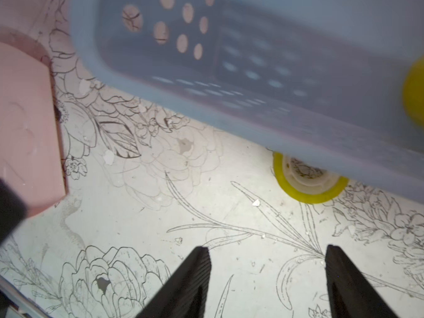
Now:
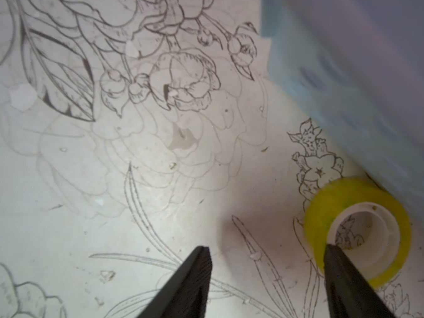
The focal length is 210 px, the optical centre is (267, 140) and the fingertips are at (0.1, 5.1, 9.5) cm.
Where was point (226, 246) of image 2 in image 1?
[235, 202]
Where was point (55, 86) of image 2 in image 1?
[118, 145]
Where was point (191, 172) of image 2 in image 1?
[197, 163]
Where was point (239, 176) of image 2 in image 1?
[224, 154]
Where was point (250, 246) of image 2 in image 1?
[250, 197]
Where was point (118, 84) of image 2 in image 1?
[143, 130]
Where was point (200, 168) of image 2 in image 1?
[201, 159]
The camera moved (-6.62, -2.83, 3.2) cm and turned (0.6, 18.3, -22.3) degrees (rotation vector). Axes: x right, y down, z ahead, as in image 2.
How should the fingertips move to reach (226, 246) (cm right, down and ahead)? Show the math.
Match in image 1: (235, 202)
Lens distortion: small
With the camera's turn undone = (235, 202) rotated by (-0.6, -18.3, 22.3) degrees = (136, 179)
Shift in x = 136 - 226 = -90 px
Pixels from centre = 136 - 267 = -131 px
Depth = (focal length * move right - pixels from centre * move ahead) / shift = (210 * (-6.62) - (-131) * 3.2) / (-90) = (-1390.2 - (-419.2)) / (-90) = -971 / (-90) = 10.8 cm
Right of the camera ~ -2.1 cm
Down from the camera ~ 5.1 cm
From the fingertips = (right, down, depth) - fingertips = (-2.1, 5.1, 10.8) - (0.1, 5.1, 9.5) = (-2.2, 0.0, 1.3) cm
Between the fingers? maybe
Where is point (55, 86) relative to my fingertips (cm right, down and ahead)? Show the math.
Match in image 1: (118, 145)
Lens distortion: small
With the camera's turn undone = (118, 145) rotated by (-0.6, -18.3, 22.3) degrees = (-2, 56)
Shift in x = -2 - 55 = -57 px
Pixels from centre = -2 - 267 = -269 px
Depth = (focal length * move right - pixels from centre * move ahead) / shift = (210 * (-6.62) - (-269) * 3.2) / (-57) = (-1390.2 - (-860.8)) / (-57) = -529.4 / (-57) = 9.3 cm
Right of the camera ~ -9.4 cm
Down from the camera ~ -2.2 cm
From the fingertips = (right, down, depth) - fingertips = (-9.4, -2.2, 9.3) - (0.1, 5.1, 9.5) = (-9.5, -7.3, -0.2) cm
Between the fingers? no
